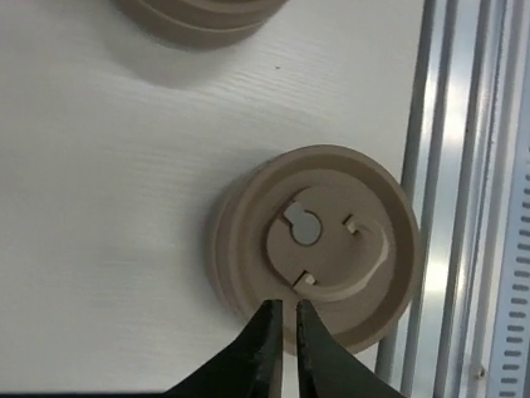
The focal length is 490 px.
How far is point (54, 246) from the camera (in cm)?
27.1
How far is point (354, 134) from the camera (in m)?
0.336
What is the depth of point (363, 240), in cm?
27.0
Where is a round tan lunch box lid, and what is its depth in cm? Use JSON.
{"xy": [318, 225], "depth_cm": 26.0}
